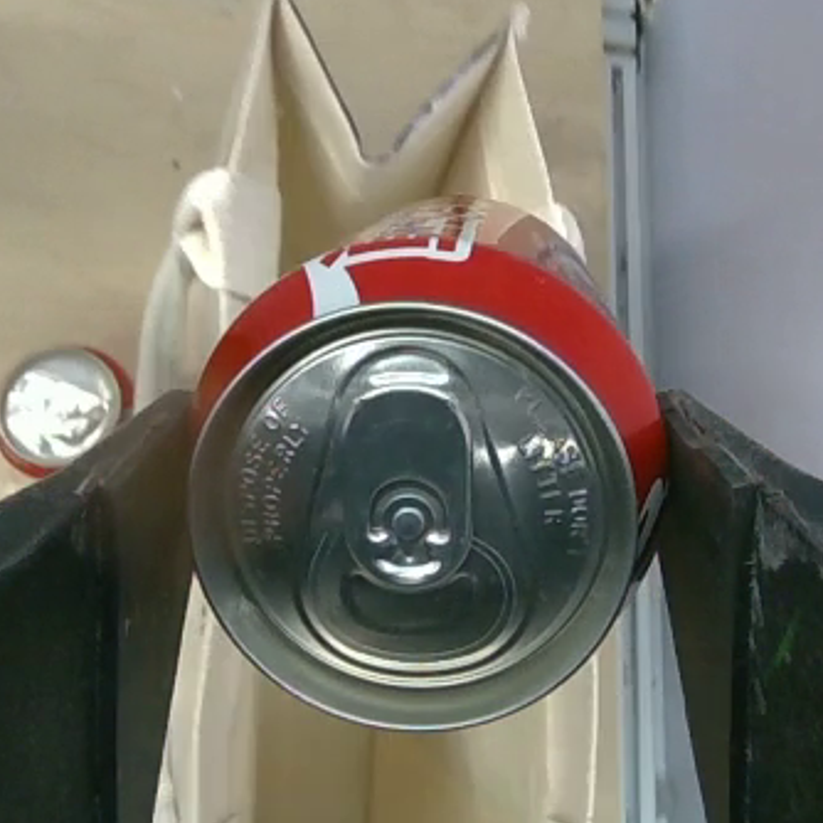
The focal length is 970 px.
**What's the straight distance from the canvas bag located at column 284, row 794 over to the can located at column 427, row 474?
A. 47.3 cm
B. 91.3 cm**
A

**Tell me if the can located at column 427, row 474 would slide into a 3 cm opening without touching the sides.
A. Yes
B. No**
B

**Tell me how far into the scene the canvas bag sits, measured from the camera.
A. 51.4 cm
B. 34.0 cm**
A

